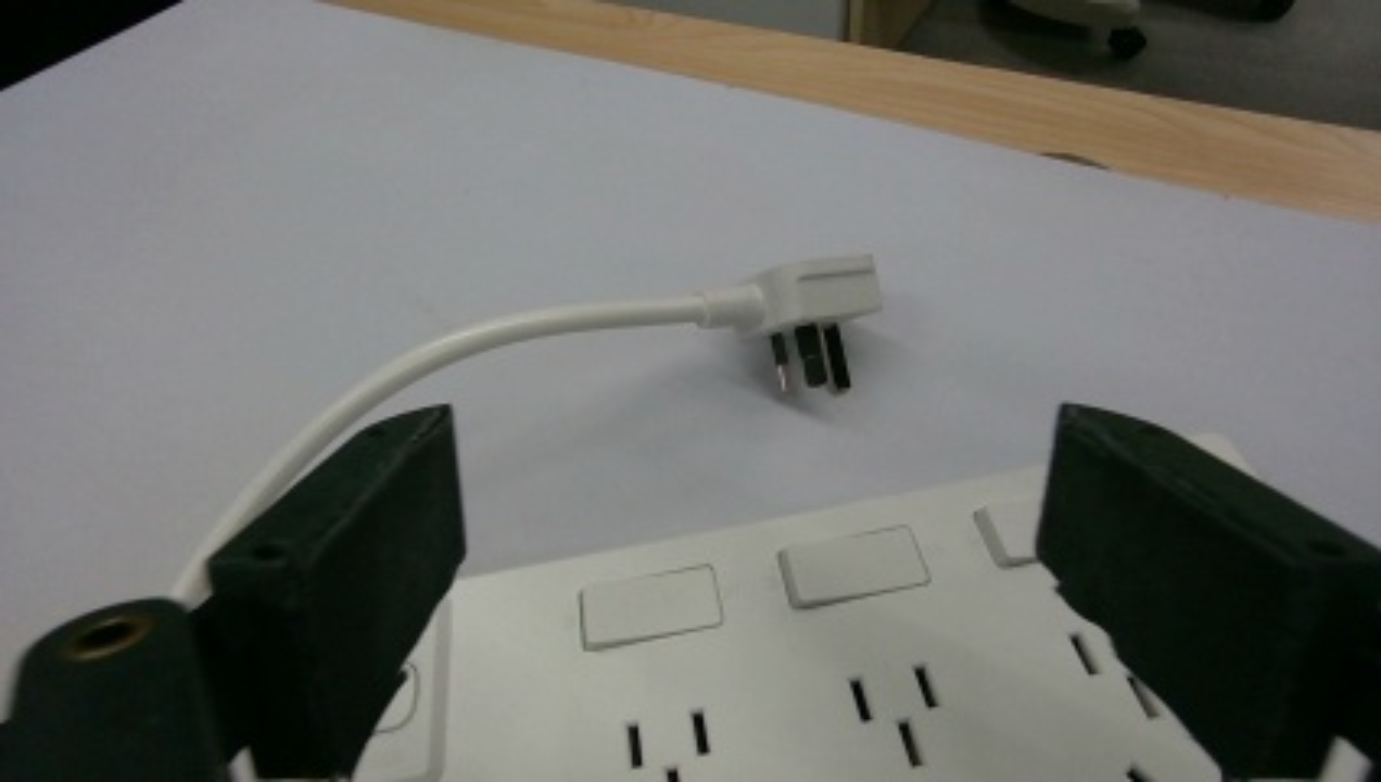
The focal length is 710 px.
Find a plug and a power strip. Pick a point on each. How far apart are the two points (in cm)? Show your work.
Plug: at (822, 291), depth ≈ 18.9 cm
Power strip: at (851, 643), depth ≈ 14.0 cm
Offset in the image plane ≈ 7.7 cm
Depth offset = 18.9 − 14.0 = 4.9 cm
Distance = √(offset in the image plane² + depth offset²) = √(7.7² + 4.9²) = 9.1 cm
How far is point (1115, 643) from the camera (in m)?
0.084
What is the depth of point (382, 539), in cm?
7.5
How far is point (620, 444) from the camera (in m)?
0.207
